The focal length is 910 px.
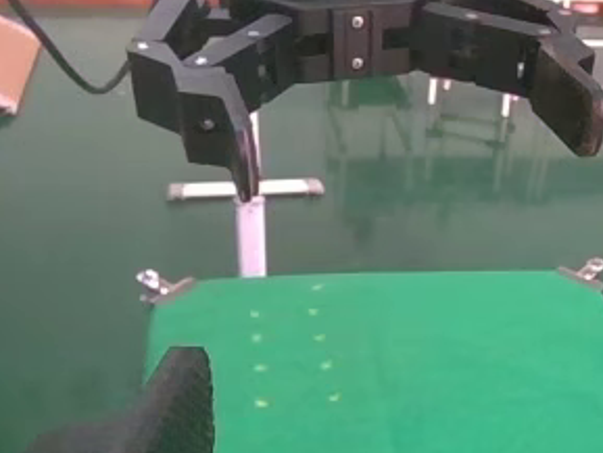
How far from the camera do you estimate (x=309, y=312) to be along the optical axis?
1262mm

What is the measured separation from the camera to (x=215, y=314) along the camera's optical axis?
128.5cm

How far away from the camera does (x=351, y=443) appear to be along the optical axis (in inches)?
39.55

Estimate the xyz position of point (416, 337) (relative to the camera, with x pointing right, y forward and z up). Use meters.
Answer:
(0.151, 1.180, -0.145)

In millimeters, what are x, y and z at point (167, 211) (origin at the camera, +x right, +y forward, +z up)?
(-348, 2560, 34)

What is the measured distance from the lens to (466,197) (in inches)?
107.34

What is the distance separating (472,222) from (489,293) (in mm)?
1338

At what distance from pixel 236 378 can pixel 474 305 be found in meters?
0.34

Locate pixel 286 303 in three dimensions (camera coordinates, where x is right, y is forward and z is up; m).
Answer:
(-0.017, 1.290, -0.109)

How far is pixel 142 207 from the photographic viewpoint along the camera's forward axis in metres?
2.59

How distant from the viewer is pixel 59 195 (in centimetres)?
269.1

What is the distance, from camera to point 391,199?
9.028ft

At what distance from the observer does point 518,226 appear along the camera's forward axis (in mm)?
2539

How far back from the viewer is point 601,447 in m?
0.95
